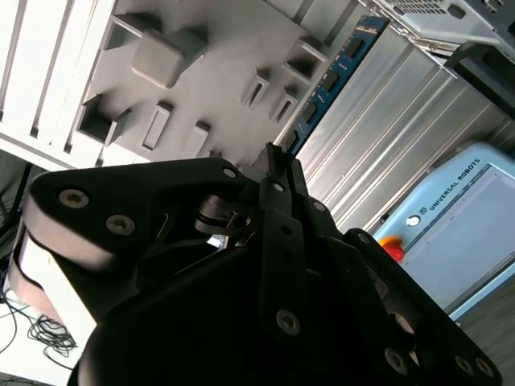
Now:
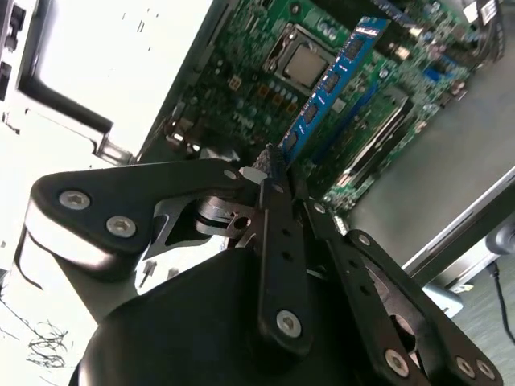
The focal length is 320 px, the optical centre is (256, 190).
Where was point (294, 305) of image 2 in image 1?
on the gripper
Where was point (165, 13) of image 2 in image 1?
out of view
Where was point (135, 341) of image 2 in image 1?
on the gripper
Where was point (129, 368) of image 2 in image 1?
on the gripper
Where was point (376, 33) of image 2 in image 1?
moved
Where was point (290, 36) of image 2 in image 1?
out of view
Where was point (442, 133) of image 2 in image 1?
out of view
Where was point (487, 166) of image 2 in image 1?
out of view
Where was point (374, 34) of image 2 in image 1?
moved
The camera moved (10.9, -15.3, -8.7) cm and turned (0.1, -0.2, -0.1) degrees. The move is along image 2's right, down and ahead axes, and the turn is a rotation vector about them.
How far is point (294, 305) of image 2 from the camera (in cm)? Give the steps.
In image 1: it moves with the camera, so can't triangulate
Estimated depth ≈ 7.1 cm
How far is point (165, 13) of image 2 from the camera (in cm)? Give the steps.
In image 1: out of view, so can't triangulate
Estimated depth ≈ 18.2 cm
